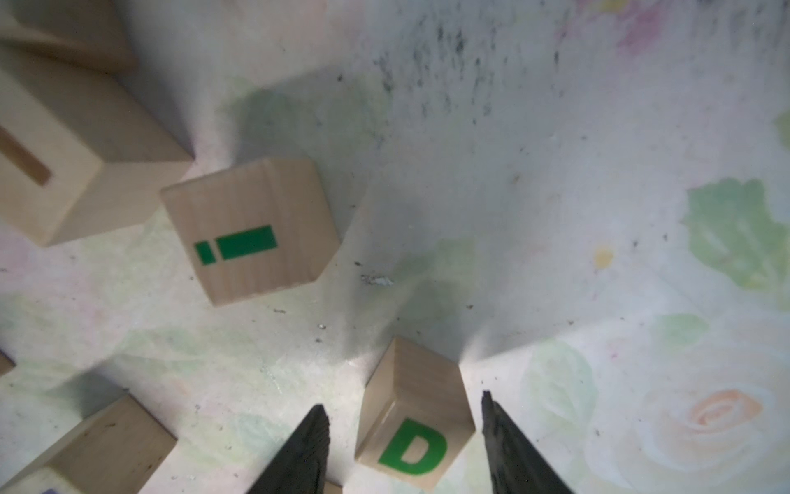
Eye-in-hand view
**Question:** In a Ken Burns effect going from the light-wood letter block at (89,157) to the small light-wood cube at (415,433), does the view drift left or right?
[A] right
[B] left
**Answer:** [A] right

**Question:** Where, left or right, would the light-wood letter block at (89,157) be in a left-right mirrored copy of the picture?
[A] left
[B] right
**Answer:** [B] right

